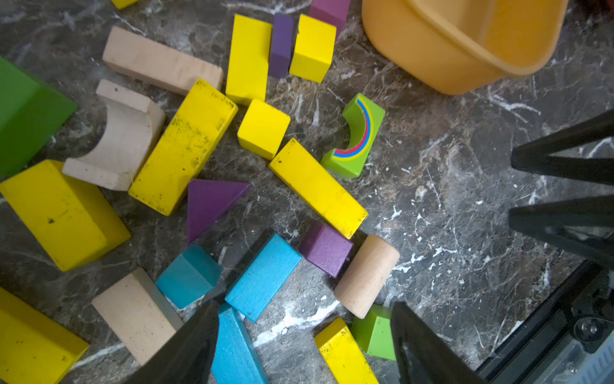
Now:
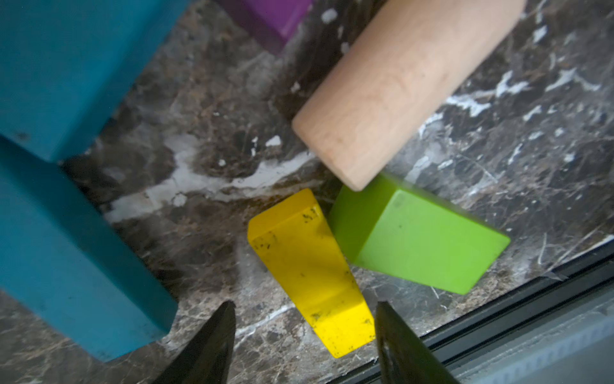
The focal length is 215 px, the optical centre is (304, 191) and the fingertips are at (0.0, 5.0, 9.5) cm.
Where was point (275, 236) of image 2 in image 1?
[330, 344]
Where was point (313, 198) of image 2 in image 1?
[343, 322]
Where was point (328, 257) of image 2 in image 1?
[354, 353]
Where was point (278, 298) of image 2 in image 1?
out of view
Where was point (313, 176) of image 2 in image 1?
[341, 311]
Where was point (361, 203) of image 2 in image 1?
[365, 323]
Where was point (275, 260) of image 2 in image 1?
[331, 358]
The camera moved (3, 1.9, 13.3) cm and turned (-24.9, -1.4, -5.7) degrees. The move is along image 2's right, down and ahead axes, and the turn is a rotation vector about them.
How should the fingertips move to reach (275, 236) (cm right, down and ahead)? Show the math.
Match in image 1: (330, 344)
Lens distortion: small
With the camera's turn undone = (330, 344) rotated by (24.9, 1.4, 5.7) degrees = (322, 233)
Disparity in x = 322 − 275 = 47 px
Pixels from centre = 322 − 304 = 18 px
Depth = (focal length × move right − pixels from centre × move ahead) ÷ disparity = (215 × 3 − 18 × 13.3) ÷ 47 = (645 − 239.4) ÷ 47 = 405.6 ÷ 47 = 8.6 cm
Right of the camera = (x − centre x) × depth ÷ focal length = (275 − 304) × 8.6 ÷ 215 = -1.2 cm
Down from the camera = (y − centre y) × depth ÷ focal length = (236 − 191) × 8.6 ÷ 215 = 1.8 cm
Offset = (right, down, depth) − fingertips = (-1.2, 1.8, 8.6) − (0.0, 5.0, 9.5) = (-1.2, -3.2, -0.9) cm
Would closing now pinch that exact spot? no
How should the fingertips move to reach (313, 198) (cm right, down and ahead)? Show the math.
Match in image 1: (343, 322)
Lens distortion: small, but non-square pixels can throw off triangulation
Depth ≈ 8.2 cm
Right of the camera = (x − centre x) × depth ÷ focal length = (313 − 304) × 8.2 ÷ 215 = 0.3 cm
Down from the camera = (y − centre y) × depth ÷ focal length = (198 − 191) × 8.2 ÷ 215 = 0.3 cm
Offset = (right, down, depth) − fingertips = (0.3, 0.3, 8.2) − (0.0, 5.0, 9.5) = (0.3, -4.7, -1.3) cm
Would closing now pinch that exact spot? no
